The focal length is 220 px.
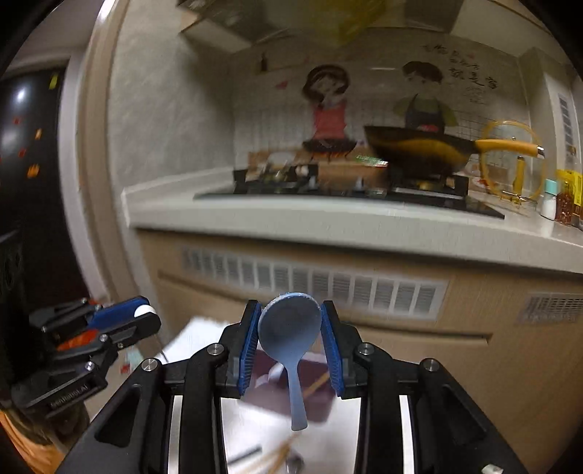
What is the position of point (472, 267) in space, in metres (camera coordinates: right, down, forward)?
(0.288, 0.032, 0.267)

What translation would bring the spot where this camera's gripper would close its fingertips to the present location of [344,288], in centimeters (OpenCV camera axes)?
(9.1, 3.4, 24.2)

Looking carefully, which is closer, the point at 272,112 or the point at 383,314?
the point at 383,314

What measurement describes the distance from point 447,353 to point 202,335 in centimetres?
56.9

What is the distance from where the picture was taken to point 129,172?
20.20 inches

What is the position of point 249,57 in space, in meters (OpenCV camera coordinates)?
(-0.191, -0.881, 0.754)

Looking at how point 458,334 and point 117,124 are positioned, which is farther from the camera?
point 117,124

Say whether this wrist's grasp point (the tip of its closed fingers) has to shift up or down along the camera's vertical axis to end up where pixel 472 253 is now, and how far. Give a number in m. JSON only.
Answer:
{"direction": "up", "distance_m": 0.028}

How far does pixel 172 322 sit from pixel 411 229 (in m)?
0.76

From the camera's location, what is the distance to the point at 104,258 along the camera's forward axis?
48.3cm

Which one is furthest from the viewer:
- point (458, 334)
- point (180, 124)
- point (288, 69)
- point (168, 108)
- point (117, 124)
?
point (288, 69)

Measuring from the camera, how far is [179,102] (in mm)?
614

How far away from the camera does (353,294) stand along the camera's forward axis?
0.37 meters

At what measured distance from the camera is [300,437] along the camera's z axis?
0.27 meters

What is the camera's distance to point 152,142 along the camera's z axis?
564mm

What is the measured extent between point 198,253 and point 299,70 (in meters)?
0.82

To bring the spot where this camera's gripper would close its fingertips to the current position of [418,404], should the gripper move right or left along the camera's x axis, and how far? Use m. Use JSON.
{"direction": "right", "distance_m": 0.045}

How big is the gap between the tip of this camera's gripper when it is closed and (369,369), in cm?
6.7

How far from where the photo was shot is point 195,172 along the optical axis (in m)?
0.77

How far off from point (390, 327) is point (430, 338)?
0.296 feet

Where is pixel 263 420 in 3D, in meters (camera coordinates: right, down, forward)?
(-0.046, 0.306, 0.309)

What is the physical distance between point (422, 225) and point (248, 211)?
0.27 m

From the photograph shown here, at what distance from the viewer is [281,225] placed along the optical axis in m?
0.35

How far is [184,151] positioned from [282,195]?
1.749 feet

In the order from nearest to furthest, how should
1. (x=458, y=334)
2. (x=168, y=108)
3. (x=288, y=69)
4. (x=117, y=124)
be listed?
1. (x=458, y=334)
2. (x=117, y=124)
3. (x=168, y=108)
4. (x=288, y=69)

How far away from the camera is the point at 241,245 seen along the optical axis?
0.43 meters

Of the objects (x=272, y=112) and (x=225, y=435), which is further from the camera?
(x=272, y=112)
